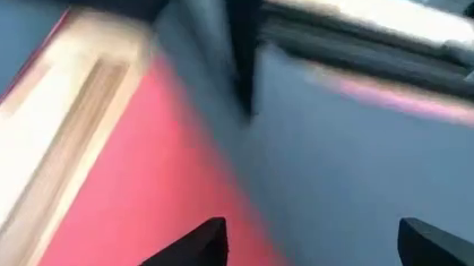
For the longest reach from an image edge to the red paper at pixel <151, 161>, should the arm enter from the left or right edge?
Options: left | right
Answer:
right
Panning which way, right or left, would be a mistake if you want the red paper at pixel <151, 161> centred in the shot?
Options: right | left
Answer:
right
